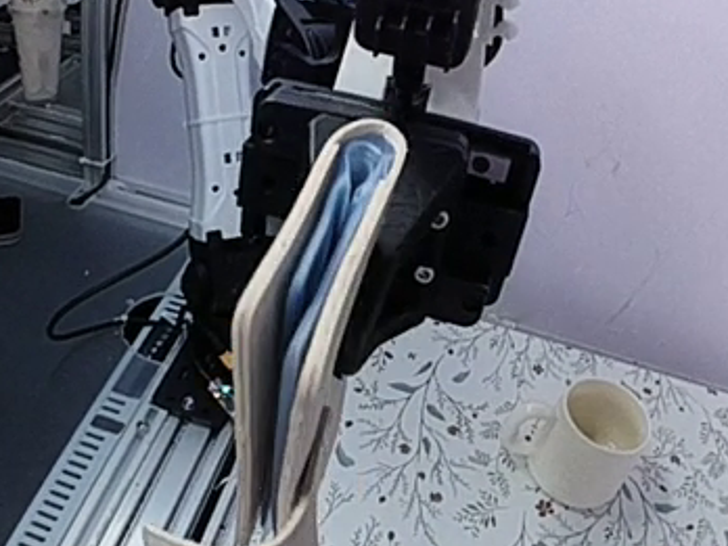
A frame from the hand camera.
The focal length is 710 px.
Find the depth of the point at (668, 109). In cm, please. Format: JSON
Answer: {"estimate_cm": 67.9}
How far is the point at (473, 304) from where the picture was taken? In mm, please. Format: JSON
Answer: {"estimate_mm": 251}
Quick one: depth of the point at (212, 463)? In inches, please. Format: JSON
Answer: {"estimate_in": 23.2}
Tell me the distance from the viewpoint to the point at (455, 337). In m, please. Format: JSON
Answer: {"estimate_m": 0.776}
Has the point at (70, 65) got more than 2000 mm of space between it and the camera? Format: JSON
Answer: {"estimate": false}
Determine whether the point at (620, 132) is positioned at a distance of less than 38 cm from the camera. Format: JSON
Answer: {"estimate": false}
